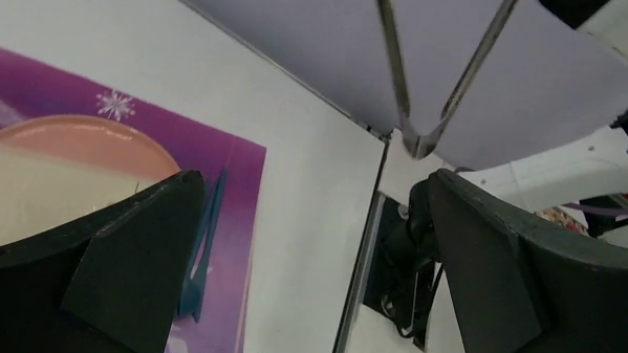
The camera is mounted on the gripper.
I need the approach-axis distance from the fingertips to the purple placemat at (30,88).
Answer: The remaining forward travel before the fingers are even with the purple placemat at (30,88) is 23.6 cm.
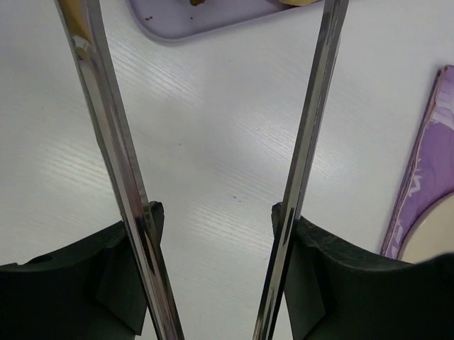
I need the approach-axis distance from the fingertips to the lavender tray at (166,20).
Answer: The remaining forward travel before the fingers are even with the lavender tray at (166,20) is 17.5 cm.
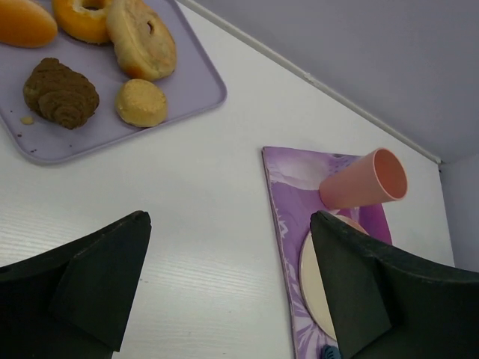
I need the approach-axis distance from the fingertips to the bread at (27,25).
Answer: The remaining forward travel before the fingers are even with the bread at (27,25) is 25.7 cm.
